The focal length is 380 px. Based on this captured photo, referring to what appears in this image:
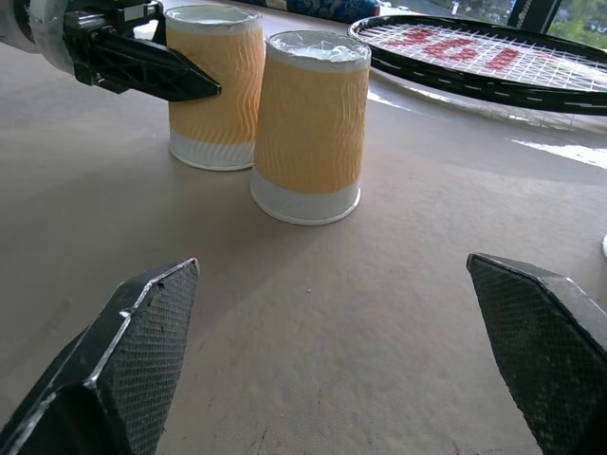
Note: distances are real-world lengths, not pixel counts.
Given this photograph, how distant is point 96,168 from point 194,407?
0.598 ft

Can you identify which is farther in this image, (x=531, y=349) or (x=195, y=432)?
(x=195, y=432)

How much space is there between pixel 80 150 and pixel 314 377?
0.754ft

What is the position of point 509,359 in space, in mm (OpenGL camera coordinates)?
(47, -29, -82)

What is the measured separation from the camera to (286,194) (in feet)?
0.705

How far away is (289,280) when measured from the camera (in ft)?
0.615

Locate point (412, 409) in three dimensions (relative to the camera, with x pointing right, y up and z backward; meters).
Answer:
(0.044, -0.070, -0.142)

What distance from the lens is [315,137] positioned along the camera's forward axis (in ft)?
0.641

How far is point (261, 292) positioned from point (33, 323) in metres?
0.097

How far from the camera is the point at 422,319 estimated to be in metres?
0.175

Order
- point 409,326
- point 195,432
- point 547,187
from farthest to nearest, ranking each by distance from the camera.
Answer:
point 547,187 → point 409,326 → point 195,432

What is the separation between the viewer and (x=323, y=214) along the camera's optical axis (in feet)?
0.729

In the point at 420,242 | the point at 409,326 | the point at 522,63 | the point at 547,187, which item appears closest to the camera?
the point at 409,326

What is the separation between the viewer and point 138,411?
0.219ft

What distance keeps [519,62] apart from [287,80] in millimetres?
415

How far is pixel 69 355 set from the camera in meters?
0.061

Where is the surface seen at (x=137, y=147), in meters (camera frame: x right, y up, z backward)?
(-0.118, 0.059, -0.274)

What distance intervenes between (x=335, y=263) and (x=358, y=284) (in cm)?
1.8

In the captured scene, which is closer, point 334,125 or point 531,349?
point 531,349

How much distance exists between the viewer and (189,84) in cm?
22.2

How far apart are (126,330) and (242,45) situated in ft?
0.657

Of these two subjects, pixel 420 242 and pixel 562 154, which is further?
pixel 562 154

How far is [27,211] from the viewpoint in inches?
8.25
